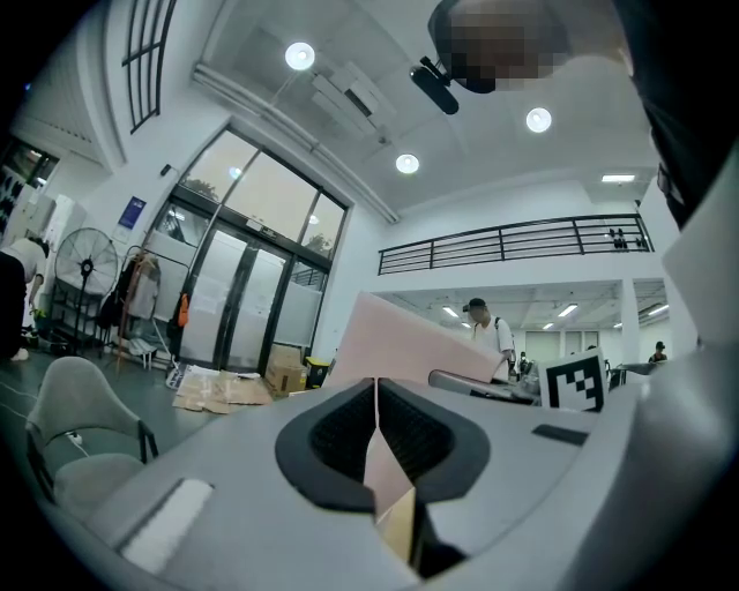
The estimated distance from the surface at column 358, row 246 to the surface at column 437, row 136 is 316 centimetres.
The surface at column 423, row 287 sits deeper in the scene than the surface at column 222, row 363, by 125 centimetres.
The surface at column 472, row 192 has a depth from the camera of 336 centimetres.
